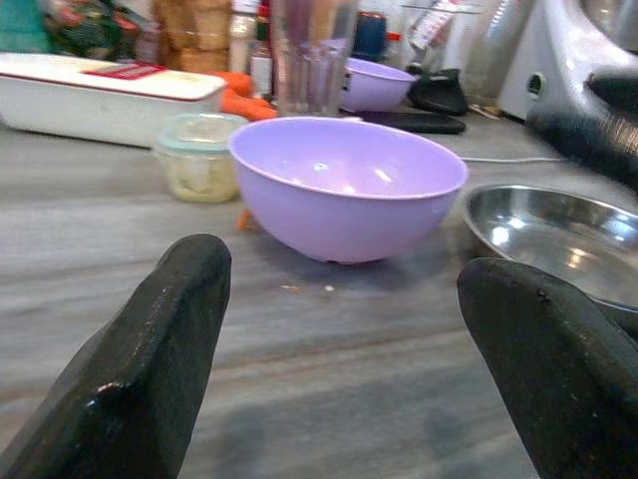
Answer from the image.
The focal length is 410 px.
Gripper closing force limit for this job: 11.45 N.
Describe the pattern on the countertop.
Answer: Grey, streaky wood-like grain
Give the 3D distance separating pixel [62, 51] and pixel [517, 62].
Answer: 67.3 centimeters
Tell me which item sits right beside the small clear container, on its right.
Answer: A purple bowl sits right beside the small clear container.
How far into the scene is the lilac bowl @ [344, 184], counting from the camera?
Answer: 29.5 centimeters
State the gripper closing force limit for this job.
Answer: The gripper closing force limit is 11.45 N.
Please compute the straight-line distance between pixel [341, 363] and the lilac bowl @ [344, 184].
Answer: 15.3 centimeters
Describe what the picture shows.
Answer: Two dark gripper fingers reach over a grey streaked counter holding purple bowls, a shiny metal bowl, a small clear container, a white rectangular dish and assorted kitchen items.
